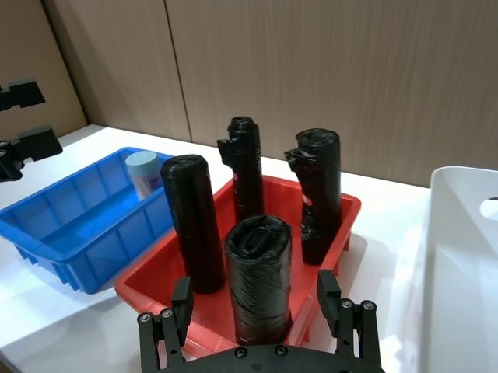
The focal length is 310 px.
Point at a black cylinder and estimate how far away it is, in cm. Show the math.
Location: (184, 172)
Endpoints: (175, 227), (216, 220)
Size in the image = √((216 - 175)² + (227 - 220)²) = 42 px
True size ≈ 4.1 cm
Distance = focal length · true size / size in the image = 310 · 4.1 / 42 = 30.3 cm
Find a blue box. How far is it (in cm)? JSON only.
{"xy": [85, 225], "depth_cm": 47.8}
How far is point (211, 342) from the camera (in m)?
0.232
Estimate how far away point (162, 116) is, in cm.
73.4
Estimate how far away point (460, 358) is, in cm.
28.3
